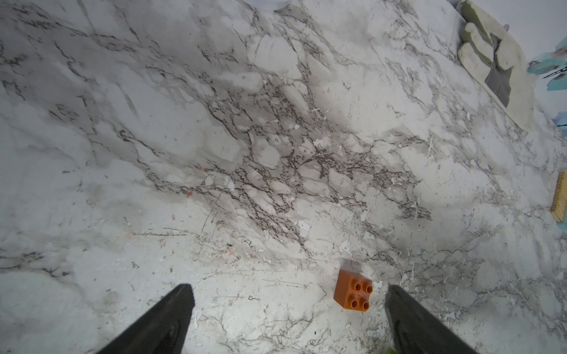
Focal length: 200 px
What width must the gripper clear to close on the orange brick at (x=353, y=290)? A rough figure will do. Answer: 36 millimeters
What distance separates the orange brick at (x=353, y=290) from the camera? A rough figure will do. Answer: 207 millimeters
